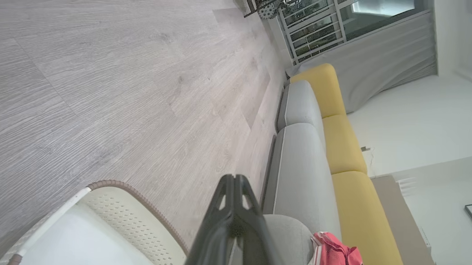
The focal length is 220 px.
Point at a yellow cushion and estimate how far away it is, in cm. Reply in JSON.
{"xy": [319, 75], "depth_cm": 284.4}
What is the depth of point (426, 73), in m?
3.22
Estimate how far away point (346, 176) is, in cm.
198.0
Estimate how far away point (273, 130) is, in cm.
198.0
